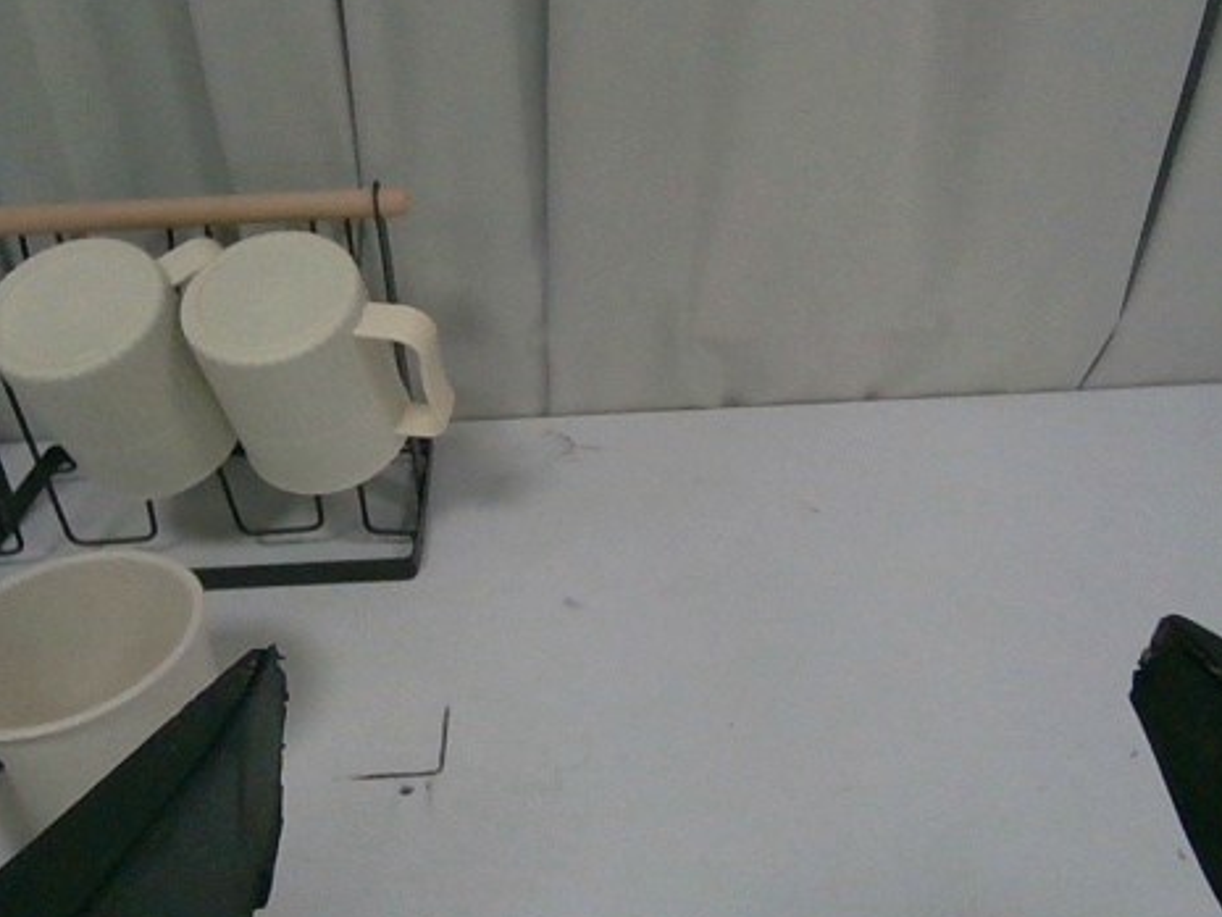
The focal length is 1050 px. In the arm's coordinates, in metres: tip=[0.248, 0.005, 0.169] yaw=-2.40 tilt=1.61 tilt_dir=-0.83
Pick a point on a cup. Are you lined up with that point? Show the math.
Cup: at (85, 340)
Where the gripper would land if it went straight down: below the image
Error right in the image ≈ -0.212 m
Error up in the image ≈ 0.305 m
Image right, in the arm's axes = (cos(yaw), sin(yaw)) = (cos(-2.40), sin(-2.40)) = (-0.737, -0.675)
Image up, in the arm's axes = (-sin(yaw), cos(yaw)) = (0.675, -0.737)
Move = error right × image right + error up × image up = -0.212 × (-0.737, -0.675) + 0.305 × (0.675, -0.737) = (0.362, -0.082) m
Target = tip + move = (0.248, 0.005) + (0.362, -0.082) = (0.610, -0.077) m
Distance to move = √(0.362² + (-0.082)²) = 0.371 m
Lined up (within 0.02 m)? 0.371 ≥ 0.02, so no
